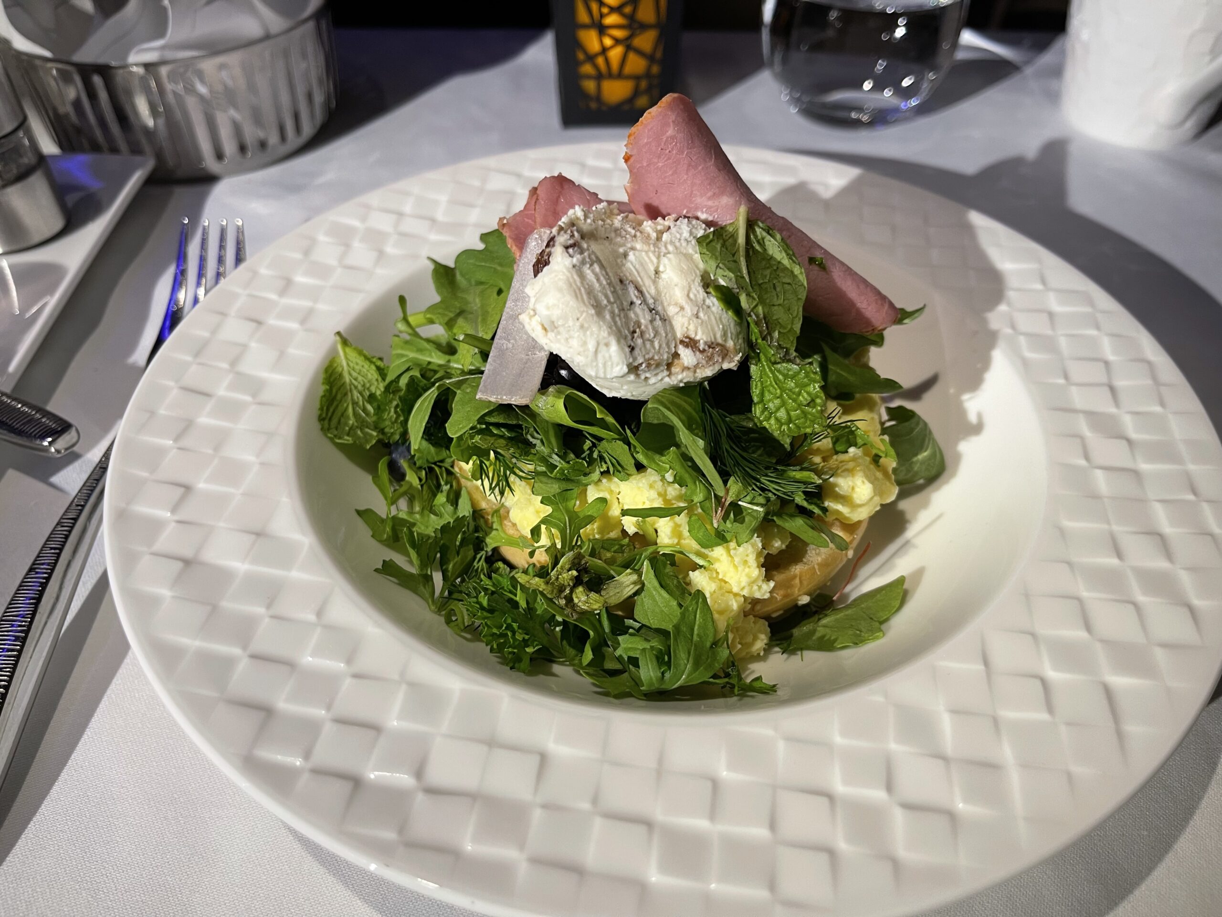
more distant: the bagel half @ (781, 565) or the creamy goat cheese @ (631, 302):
the bagel half
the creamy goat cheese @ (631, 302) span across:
4.7 cm
